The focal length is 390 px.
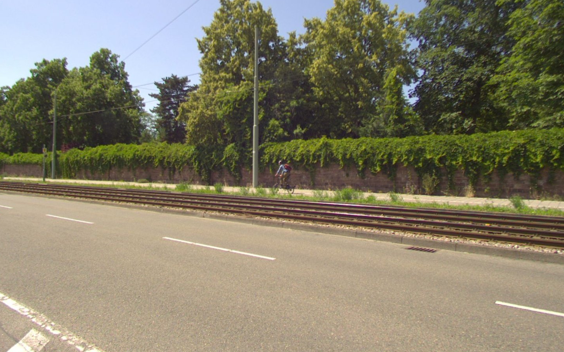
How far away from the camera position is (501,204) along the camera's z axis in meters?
13.8

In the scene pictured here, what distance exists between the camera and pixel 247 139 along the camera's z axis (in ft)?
88.2

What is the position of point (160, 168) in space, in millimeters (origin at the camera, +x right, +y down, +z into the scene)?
(-10383, -608, 32727)

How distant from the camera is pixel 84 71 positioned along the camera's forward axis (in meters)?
47.1

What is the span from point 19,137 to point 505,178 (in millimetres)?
64611

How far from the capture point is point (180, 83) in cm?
6248

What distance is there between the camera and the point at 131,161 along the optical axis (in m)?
34.6

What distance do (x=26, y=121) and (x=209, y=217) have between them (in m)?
51.5

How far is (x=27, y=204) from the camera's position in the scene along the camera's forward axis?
14511 mm

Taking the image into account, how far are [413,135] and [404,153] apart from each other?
3.51 ft

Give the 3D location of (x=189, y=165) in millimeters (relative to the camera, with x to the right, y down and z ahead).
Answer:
(-7426, -785, 30638)

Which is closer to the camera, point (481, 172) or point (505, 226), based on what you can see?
point (505, 226)

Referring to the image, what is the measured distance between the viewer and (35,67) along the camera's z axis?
52197 mm

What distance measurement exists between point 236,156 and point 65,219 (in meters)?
17.3

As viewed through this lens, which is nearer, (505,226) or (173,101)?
(505,226)

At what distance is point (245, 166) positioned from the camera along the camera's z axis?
2696 cm

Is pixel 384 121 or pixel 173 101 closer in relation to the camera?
pixel 384 121

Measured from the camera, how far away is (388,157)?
69.0 ft

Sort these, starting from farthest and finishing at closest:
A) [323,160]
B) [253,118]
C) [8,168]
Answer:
1. [8,168]
2. [253,118]
3. [323,160]

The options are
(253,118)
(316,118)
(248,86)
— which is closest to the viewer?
(253,118)

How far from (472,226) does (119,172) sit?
109 feet

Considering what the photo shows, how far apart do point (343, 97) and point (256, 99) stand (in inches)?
329

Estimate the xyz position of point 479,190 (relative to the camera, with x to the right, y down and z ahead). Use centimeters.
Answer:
(901, 62, 1893)
